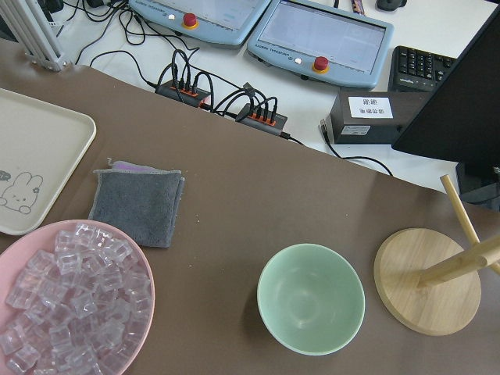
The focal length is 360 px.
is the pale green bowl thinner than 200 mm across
Yes
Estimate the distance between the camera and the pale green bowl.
494 mm
